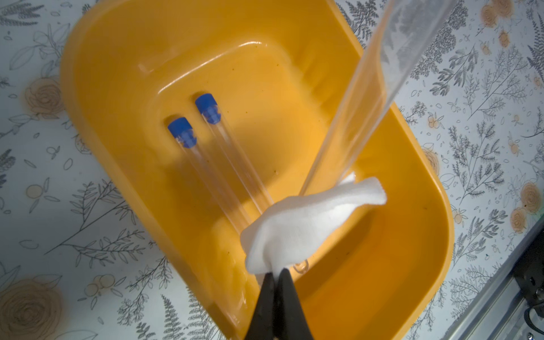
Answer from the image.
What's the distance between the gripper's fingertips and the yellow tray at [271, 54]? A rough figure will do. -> It measures 17 centimeters.
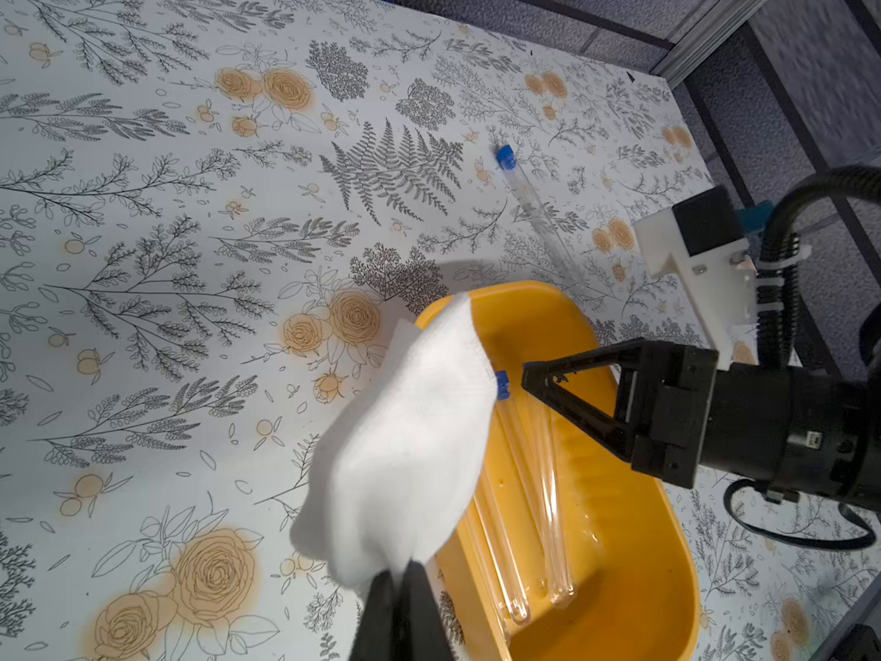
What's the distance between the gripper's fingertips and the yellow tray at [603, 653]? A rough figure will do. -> It measures 25 centimeters.
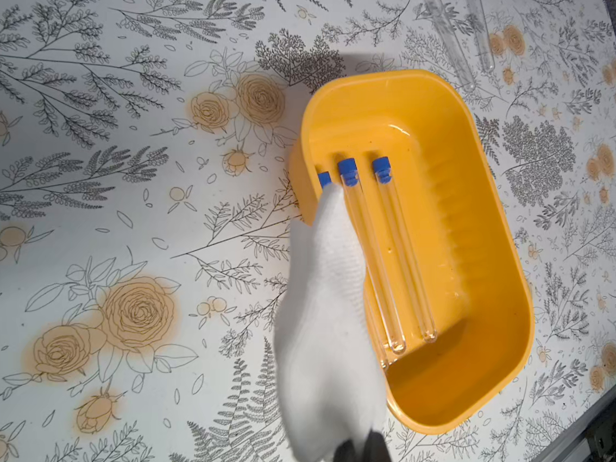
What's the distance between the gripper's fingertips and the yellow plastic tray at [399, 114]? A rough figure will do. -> It measures 29 centimeters.
